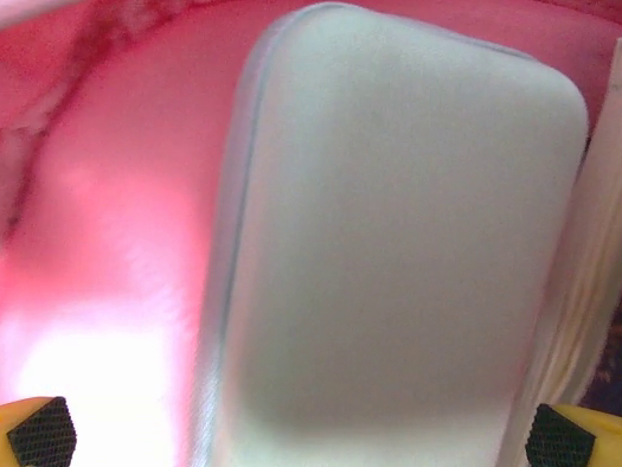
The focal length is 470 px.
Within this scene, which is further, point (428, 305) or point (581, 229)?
point (581, 229)

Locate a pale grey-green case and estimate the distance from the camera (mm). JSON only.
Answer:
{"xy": [401, 226], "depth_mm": 90}

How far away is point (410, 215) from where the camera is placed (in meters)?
0.091

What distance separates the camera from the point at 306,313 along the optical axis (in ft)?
0.285

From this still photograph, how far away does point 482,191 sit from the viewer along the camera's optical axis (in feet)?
0.314

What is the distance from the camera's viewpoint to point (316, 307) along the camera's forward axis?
0.087 meters

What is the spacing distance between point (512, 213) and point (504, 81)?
0.027 m

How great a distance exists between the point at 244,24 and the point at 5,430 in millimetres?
118

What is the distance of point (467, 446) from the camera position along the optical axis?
0.356 feet

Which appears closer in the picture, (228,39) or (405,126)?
(405,126)

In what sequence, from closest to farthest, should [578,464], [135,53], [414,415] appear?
[578,464] → [414,415] → [135,53]

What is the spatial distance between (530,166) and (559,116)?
0.012m

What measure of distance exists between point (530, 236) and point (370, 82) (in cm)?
5.0

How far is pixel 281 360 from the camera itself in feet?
0.287

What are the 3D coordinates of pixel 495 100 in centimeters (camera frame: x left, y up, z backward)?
(-3.6, 2.6, -9.3)

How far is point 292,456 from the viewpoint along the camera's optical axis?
9.2cm

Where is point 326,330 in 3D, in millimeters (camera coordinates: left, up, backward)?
(-3, -19, -89)

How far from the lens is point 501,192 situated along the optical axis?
0.098m
